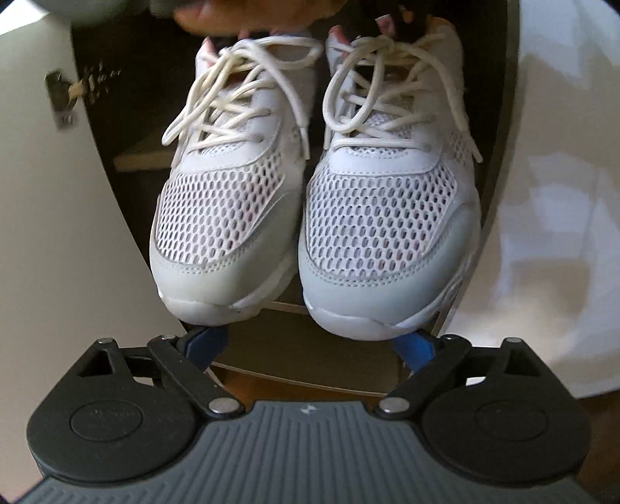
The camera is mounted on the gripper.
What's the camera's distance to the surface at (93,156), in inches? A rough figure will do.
The surface at (93,156) sits about 9 inches away.
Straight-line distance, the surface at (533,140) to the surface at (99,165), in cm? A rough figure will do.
Best guess: 41 centimeters.
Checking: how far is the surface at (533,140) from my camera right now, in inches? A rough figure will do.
Roughly 6 inches from the viewpoint.
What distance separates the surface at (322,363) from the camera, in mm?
The camera is 520 millimeters from the surface at (322,363).
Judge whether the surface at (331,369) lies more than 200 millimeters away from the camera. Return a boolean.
True
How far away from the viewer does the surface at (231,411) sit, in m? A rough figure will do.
About 0.06 meters from the camera.
